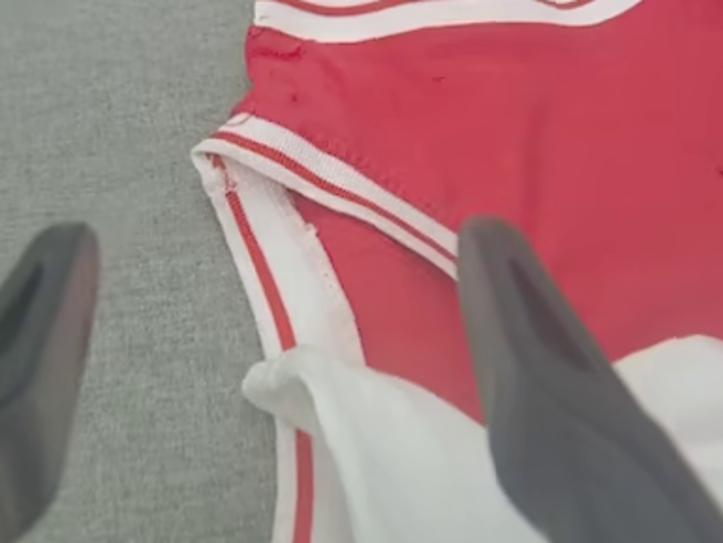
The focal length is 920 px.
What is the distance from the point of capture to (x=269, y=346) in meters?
0.23

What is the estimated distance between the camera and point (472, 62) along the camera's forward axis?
28.9 cm

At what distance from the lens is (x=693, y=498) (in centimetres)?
7.3

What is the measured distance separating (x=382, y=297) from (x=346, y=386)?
5.0 cm

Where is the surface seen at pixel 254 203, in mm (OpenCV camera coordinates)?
(-30, -19, 255)

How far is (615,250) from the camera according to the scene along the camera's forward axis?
250 millimetres

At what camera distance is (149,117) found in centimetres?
28.1

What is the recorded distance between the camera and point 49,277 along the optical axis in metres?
0.09

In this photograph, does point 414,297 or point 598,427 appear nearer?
point 598,427

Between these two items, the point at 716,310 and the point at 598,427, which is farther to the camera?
the point at 716,310

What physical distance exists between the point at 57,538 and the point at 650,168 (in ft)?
0.61

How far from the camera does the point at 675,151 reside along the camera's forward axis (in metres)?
0.28

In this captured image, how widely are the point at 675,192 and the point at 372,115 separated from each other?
0.09 m

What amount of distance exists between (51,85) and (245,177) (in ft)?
0.27

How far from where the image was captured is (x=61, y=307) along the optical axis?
0.293ft

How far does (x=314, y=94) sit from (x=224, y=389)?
0.10 m

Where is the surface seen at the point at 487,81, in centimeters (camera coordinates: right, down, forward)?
(3.9, -5.9, 28.4)

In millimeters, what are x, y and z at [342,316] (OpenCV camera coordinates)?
(-5, 11, 233)

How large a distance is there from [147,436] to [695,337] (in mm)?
133

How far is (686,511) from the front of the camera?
0.07 metres
